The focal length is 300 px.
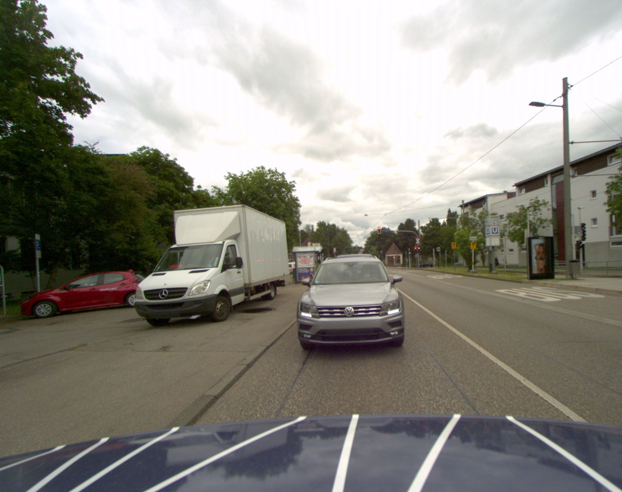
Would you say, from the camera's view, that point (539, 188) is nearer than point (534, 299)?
No

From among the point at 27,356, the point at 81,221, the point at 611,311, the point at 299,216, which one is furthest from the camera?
the point at 299,216

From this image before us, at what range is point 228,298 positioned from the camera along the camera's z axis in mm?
8727

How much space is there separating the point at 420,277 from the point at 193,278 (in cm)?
2268

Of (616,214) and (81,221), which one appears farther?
(616,214)

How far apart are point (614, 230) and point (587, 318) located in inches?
1050

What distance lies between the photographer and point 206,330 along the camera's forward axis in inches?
316

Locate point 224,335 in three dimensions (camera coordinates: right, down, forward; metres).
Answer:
(-1.93, 2.09, 7.24)

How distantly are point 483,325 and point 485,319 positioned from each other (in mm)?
674

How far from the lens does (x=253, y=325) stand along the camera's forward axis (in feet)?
27.3

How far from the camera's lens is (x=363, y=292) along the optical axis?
17.6 ft

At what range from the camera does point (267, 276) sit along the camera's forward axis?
37.9ft

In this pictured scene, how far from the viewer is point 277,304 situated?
1215 cm

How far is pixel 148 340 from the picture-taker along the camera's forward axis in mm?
7293

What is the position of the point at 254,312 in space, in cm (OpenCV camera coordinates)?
(-185, 230, 1055)

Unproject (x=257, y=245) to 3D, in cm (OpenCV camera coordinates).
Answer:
(-176, 1, 1093)

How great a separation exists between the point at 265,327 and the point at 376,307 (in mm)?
4105

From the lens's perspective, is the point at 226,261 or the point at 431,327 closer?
the point at 431,327

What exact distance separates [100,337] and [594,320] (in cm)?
1241

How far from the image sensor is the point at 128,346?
6.72 meters

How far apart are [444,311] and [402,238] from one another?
229ft

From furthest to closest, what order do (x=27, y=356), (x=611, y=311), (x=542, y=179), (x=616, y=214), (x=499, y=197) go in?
(x=499, y=197), (x=542, y=179), (x=616, y=214), (x=611, y=311), (x=27, y=356)

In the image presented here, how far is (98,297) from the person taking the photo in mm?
12330
